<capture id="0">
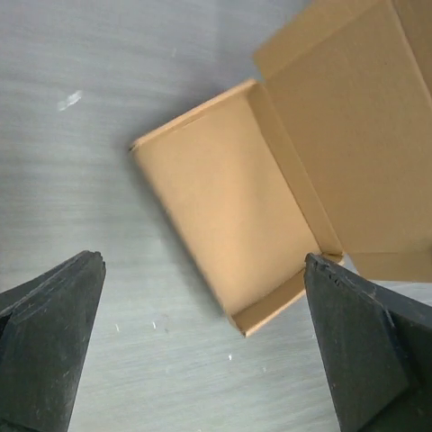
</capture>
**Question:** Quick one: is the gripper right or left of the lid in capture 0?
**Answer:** left

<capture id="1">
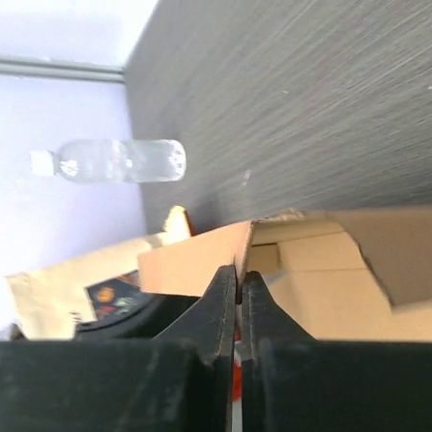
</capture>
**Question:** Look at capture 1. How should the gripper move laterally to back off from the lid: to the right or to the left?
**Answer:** right

